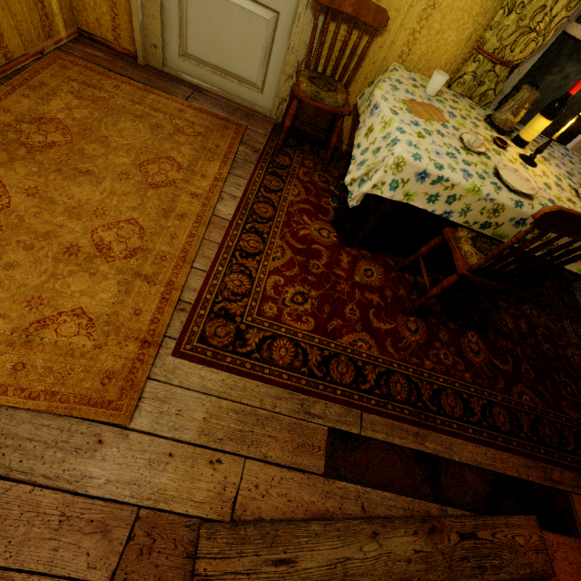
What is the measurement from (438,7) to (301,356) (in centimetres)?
266

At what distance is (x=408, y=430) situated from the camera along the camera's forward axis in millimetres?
1725

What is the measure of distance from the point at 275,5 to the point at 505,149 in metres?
2.07

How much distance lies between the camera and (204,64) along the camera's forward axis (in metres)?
2.74

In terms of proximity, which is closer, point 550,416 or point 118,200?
point 118,200

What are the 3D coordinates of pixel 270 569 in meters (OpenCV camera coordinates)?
(-0.08, 1.15, 1.19)

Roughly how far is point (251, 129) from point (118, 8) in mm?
1409

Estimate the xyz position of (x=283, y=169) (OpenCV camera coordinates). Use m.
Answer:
(-0.06, -1.08, 2.58)

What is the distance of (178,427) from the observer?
1.38 meters

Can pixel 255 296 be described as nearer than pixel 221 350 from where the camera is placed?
No

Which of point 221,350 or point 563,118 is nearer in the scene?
point 221,350

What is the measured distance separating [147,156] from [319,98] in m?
1.36

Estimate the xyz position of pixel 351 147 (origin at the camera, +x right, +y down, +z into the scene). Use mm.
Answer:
(642, -1498, 3043)

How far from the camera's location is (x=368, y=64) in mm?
2445

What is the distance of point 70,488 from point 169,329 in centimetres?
75

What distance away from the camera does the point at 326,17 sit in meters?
2.26

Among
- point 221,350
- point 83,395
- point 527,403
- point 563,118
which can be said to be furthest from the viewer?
point 563,118

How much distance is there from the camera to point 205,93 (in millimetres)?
2814

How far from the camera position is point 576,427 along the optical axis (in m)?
2.12

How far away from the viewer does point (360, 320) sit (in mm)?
2012

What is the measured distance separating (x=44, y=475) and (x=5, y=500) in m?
0.12

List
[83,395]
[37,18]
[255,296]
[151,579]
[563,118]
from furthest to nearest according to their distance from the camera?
[563,118]
[37,18]
[255,296]
[83,395]
[151,579]

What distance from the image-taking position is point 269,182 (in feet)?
8.00
